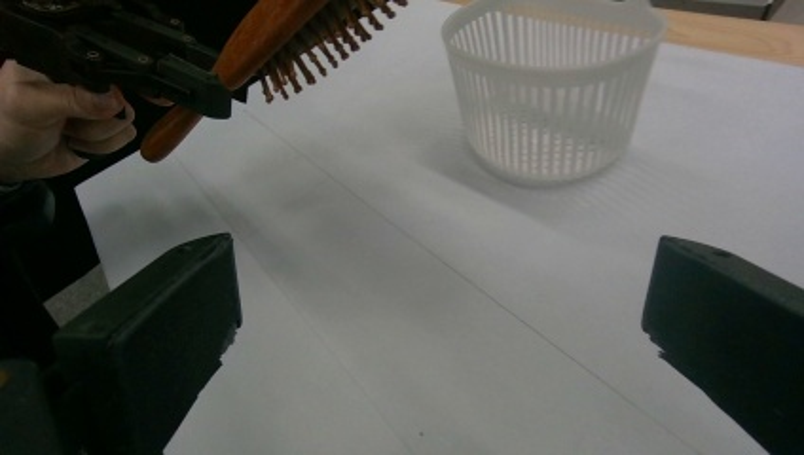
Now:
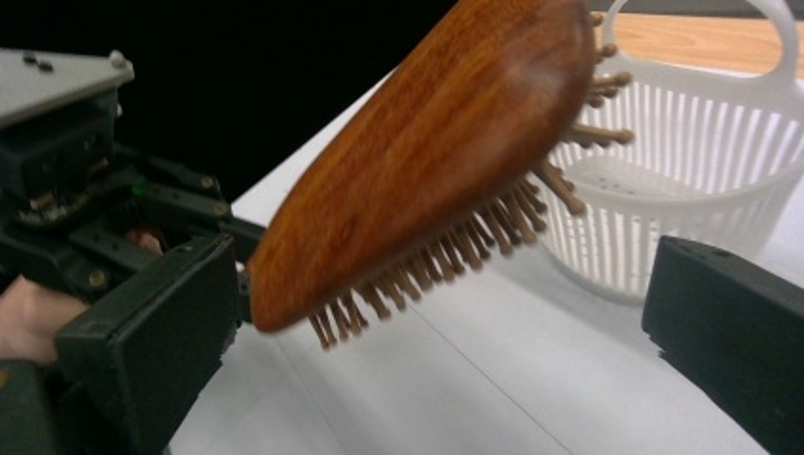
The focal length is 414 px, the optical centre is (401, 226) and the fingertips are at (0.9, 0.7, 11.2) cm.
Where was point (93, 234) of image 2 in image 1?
[85, 31]
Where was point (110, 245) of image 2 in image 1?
[100, 40]
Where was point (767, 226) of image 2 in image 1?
[634, 104]
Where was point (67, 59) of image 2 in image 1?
out of view
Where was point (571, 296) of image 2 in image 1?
[487, 183]
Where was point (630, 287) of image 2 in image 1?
[526, 170]
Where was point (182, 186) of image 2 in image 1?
[154, 19]
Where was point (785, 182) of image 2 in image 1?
[645, 58]
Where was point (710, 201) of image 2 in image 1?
[586, 68]
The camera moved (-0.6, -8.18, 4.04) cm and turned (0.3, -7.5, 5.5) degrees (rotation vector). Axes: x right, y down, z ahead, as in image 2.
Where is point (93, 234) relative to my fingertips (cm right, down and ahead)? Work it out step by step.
Same point in image 1: (85, 31)
Lens distortion: small
With the camera's turn undone = (85, 31) rotated by (-0.3, 7.5, -5.5) degrees = (149, 76)
Parallax in y = 76 - 234 = -158 px
Pixels from centre = 76 - 226 = -150 px
Depth = (focal length * move down - pixels from centre * move ahead) / parallax = (414 * (-8.18) - (-150) * 4.04) / (-158) = (-3386.52 - (-606)) / (-158) = -2780.52 / (-158) = 17.6 cm
Right of the camera = (x - centre x) * depth / focal length = (93 - 401) * 17.6 / 414 = -13.1 cm
Down from the camera = (y - centre y) * depth / focal length = (234 - 226) * 17.6 / 414 = 0.3 cm
From the fingertips = (right, down, depth) - fingertips = (-13.1, 0.3, 17.6) - (0.9, 0.7, 11.2) = (-14.0, -0.4, 6.4) cm
If I closed now, would that point be between the fingertips? no
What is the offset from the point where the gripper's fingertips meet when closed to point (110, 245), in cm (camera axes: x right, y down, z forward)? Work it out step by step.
Same point in image 1: (100, 40)
Lens distortion: small
With the camera's turn undone = (100, 40) rotated by (-0.3, 7.5, -5.5) degrees = (162, 82)
Parallax in y = 82 - 245 = -163 px
Pixels from centre = 82 - 226 = -144 px
Depth = (focal length * move down - pixels from centre * move ahead) / parallax = (414 * (-8.18) - (-144) * 4.04) / (-163) = (-3386.52 - (-581.76)) / (-163) = -2804.76 / (-163) = 17.2 cm
Right of the camera = (x - centre x) * depth / focal length = (110 - 401) * 17.2 / 414 = -12.1 cm
Down from the camera = (y - centre y) * depth / focal length = (245 - 226) * 17.2 / 414 = 0.8 cm
From the fingertips = (right, down, depth) - fingertips = (-12.1, 0.8, 17.2) - (0.9, 0.7, 11.2) = (-13.0, 0.1, 6.0) cm
If I closed now, would that point be between the fingertips? no
